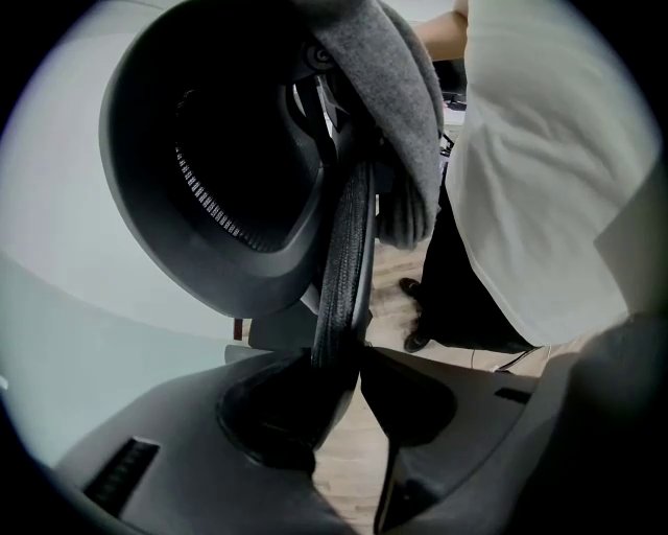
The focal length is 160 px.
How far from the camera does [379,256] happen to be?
4.430 ft

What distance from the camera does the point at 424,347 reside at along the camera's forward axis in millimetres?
947

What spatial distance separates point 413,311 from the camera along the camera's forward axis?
42.02 inches

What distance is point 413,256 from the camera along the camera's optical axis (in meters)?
1.266

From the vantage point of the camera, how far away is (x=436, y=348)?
0.918 meters

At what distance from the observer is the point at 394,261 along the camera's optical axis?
50.85 inches

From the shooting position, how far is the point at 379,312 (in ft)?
3.720

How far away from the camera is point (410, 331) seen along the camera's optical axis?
1010mm

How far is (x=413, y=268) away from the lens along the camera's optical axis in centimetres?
122.1

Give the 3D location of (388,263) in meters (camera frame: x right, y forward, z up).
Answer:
(0.459, 1.296, 0.036)
